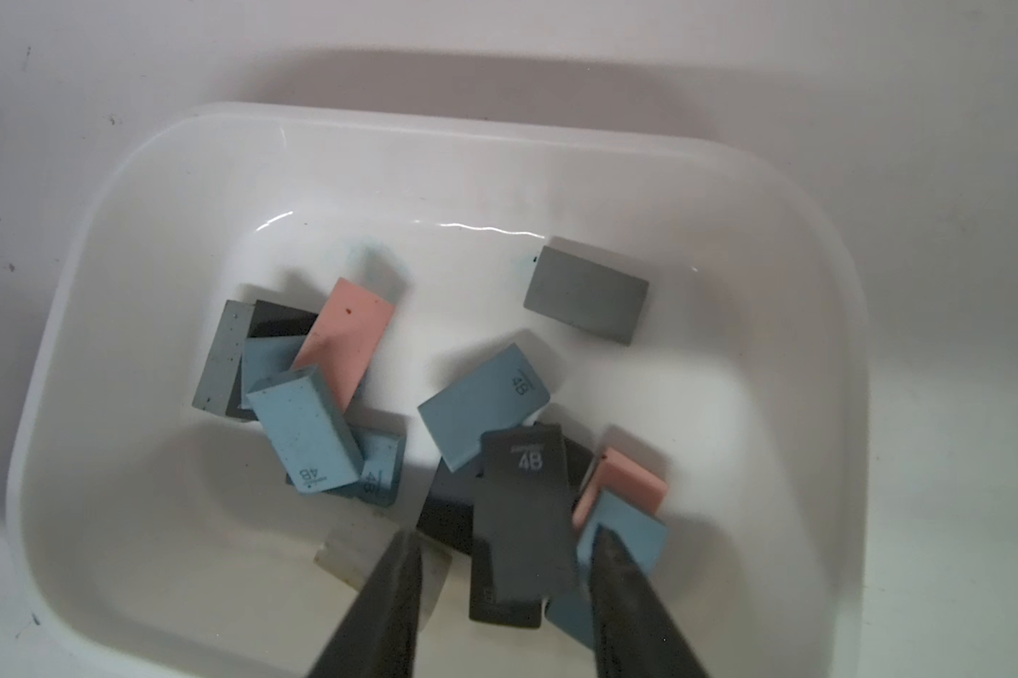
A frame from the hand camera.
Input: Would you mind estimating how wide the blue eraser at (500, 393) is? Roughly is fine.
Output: Around 22 mm, I'd say.
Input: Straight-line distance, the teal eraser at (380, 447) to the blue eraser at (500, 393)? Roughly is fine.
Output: Approximately 53 mm.
